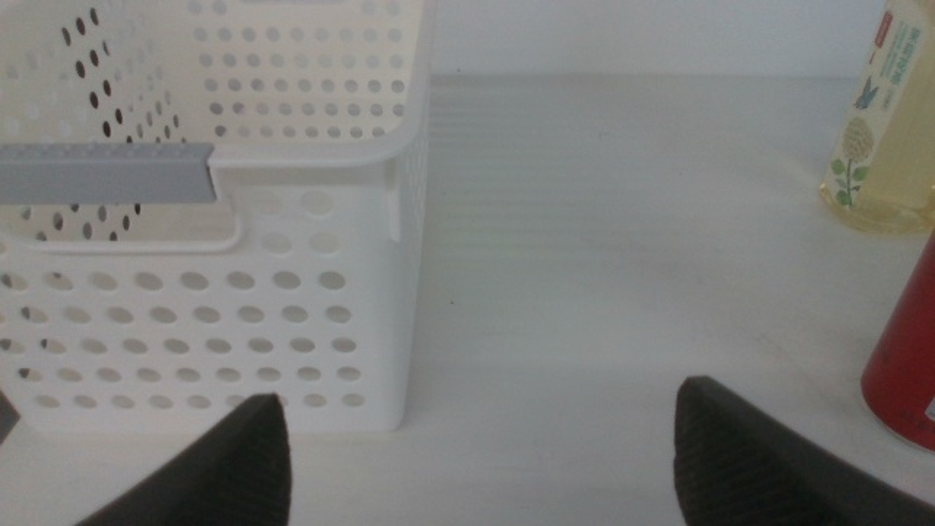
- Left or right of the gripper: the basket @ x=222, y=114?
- Should be left.
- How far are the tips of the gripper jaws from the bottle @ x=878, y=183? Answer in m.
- Something like 0.366 meters.
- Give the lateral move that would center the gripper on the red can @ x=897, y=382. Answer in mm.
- Looks like 174 millimeters right.
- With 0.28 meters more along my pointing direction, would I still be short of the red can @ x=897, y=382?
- no
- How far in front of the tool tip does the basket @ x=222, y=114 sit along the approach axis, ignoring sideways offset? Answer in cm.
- Approx. 34.7 centimeters.
